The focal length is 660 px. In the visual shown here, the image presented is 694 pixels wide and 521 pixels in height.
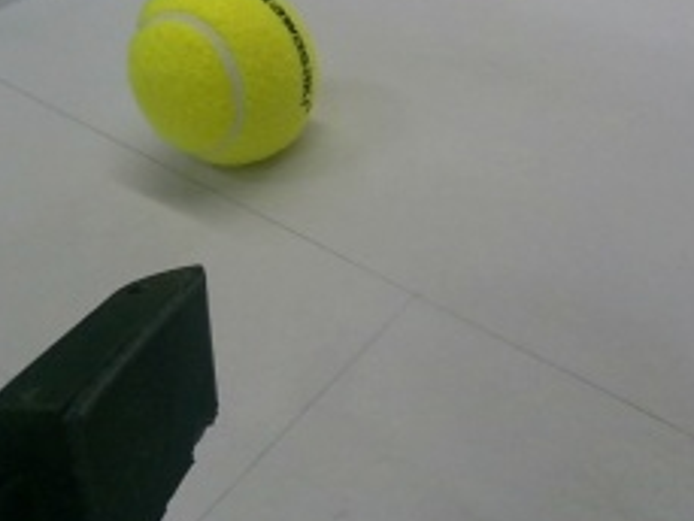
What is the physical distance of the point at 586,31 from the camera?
29.7 centimetres

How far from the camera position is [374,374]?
184 millimetres

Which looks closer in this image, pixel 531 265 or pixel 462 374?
pixel 462 374

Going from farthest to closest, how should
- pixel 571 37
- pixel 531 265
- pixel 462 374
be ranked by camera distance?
pixel 571 37
pixel 531 265
pixel 462 374

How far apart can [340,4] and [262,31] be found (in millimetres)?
144

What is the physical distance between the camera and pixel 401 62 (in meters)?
0.301

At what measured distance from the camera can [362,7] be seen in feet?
1.133

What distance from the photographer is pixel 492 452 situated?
0.530 feet

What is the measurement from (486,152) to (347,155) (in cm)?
5.3

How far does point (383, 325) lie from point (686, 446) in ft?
0.288

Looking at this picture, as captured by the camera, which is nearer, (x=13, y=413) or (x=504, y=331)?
(x=13, y=413)

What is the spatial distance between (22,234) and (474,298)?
167 mm

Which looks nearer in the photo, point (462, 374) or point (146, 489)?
point (146, 489)

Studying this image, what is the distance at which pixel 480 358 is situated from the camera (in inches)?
7.16

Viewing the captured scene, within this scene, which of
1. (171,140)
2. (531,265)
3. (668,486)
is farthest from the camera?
(171,140)

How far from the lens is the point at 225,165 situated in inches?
9.75

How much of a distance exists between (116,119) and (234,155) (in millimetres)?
91

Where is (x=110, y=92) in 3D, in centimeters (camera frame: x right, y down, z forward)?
(-10.8, -7.8, 31.9)

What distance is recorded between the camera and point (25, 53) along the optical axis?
14.23 inches

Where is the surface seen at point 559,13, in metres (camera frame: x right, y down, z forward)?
(0.104, -0.120, 0.313)

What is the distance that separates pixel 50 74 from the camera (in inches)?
13.44

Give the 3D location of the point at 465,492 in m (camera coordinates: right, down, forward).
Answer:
(0.029, 0.056, 0.155)

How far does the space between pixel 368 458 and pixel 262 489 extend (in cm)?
2.7
